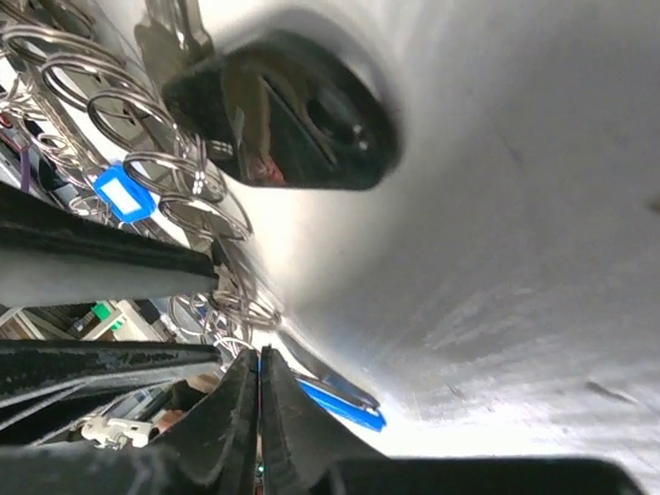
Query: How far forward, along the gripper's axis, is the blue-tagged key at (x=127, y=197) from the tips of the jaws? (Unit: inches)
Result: About 2.0in, forward only.
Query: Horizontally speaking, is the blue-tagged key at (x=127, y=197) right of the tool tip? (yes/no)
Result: no
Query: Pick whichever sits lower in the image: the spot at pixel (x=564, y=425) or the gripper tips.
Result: In the image, the spot at pixel (x=564, y=425) appears lower than the gripper tips.
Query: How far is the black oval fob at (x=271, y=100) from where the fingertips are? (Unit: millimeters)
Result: I estimate 94mm.
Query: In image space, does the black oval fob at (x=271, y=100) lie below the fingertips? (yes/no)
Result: No.
